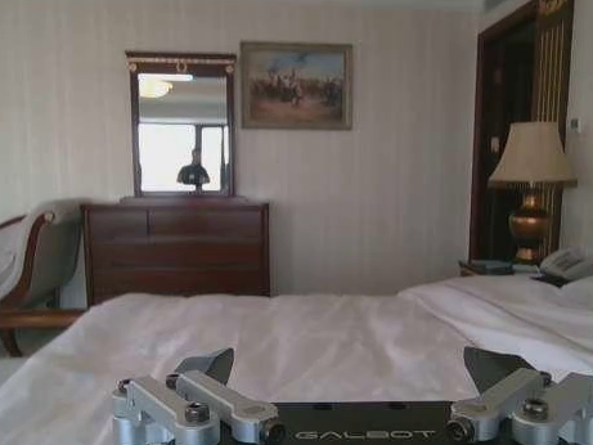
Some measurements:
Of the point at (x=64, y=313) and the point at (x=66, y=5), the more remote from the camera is the point at (x=66, y=5).
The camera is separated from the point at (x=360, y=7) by 3.63 m.
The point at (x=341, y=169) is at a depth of 3.71 m.
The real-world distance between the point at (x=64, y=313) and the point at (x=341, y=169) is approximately 2.36 m.
